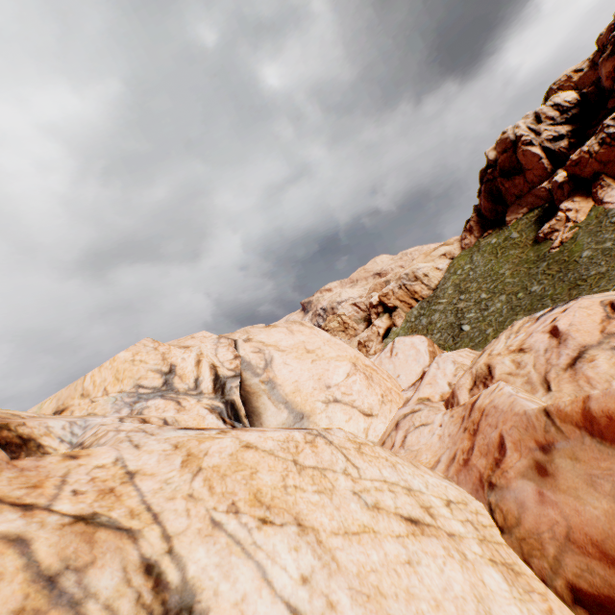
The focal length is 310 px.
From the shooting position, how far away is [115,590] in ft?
9.22

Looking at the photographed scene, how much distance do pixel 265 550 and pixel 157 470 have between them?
6.70 feet

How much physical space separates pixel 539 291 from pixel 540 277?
2.46 metres

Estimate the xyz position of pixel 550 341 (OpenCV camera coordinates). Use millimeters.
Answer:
(7102, 998, 9000)

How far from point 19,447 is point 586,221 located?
144ft

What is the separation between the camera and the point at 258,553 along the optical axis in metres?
3.93

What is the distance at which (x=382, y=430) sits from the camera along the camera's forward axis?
42.9ft

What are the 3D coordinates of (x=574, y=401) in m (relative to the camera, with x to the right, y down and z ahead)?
(5.06, 1.78, 5.84)

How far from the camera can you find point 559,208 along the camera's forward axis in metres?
35.3

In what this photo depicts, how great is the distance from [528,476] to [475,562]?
2.04 metres

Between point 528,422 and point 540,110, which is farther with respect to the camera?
point 540,110

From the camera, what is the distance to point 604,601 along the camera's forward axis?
4.62 metres

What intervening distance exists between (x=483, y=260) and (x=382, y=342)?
1970 centimetres

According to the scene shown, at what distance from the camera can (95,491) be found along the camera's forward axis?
392 centimetres

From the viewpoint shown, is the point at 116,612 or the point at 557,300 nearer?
the point at 116,612

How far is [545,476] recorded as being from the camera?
231 inches

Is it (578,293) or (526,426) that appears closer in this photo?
(526,426)

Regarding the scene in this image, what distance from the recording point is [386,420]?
13.8 meters

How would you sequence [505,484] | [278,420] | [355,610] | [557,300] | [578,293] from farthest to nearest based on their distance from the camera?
[557,300]
[578,293]
[278,420]
[505,484]
[355,610]

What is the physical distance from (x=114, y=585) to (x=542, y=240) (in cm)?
4576

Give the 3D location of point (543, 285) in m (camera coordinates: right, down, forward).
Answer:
(23.56, -2.16, 30.70)

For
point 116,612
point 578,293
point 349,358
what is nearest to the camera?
point 116,612

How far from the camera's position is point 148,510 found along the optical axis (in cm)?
392
